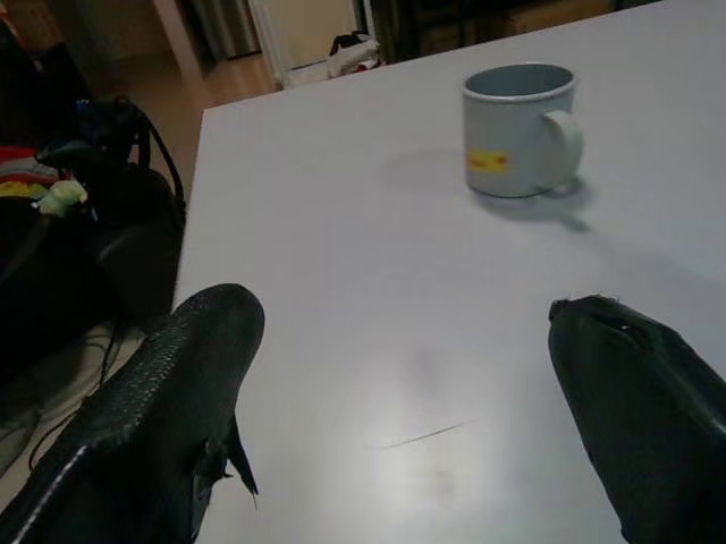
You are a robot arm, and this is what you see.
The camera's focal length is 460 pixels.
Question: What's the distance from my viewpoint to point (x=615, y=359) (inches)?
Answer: 3.1 inches

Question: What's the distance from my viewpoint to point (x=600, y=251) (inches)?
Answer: 11.9 inches

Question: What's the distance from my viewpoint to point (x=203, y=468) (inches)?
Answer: 2.8 inches

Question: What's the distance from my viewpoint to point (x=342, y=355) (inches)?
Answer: 10.4 inches

